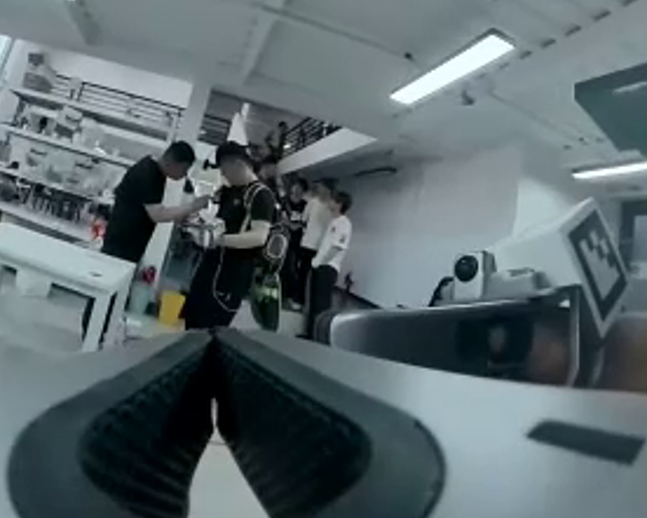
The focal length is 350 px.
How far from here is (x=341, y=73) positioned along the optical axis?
10.808 feet

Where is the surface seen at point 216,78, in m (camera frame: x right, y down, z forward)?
(-1.112, -1.983, 3.431)

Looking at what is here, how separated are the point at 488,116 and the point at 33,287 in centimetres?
461.3

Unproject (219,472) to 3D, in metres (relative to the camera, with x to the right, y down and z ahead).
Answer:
(-0.410, 1.005, 1.562)

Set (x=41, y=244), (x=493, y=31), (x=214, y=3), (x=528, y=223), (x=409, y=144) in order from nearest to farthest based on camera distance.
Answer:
1. (x=41, y=244)
2. (x=493, y=31)
3. (x=214, y=3)
4. (x=528, y=223)
5. (x=409, y=144)

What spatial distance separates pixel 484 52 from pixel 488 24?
50.8cm

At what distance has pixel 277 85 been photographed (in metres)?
3.685

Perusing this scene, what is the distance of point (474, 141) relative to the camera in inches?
162.30

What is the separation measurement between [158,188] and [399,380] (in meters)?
2.249

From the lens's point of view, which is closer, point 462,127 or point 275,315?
point 275,315

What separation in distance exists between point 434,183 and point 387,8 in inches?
113.15

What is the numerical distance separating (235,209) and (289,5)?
5.429 feet

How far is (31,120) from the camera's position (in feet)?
8.310

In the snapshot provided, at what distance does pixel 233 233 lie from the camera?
1.937m

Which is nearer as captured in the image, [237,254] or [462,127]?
[237,254]

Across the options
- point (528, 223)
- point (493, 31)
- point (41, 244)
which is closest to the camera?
point (41, 244)

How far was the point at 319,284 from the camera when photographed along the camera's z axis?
4007mm

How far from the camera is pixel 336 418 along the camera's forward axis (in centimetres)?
8.1

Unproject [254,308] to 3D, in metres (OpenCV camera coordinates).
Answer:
(-0.402, 0.303, 2.159)

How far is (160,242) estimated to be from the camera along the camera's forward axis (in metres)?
3.345

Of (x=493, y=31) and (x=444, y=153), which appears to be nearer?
(x=493, y=31)

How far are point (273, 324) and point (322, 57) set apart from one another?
243.8cm

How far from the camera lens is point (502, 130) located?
3.713 meters
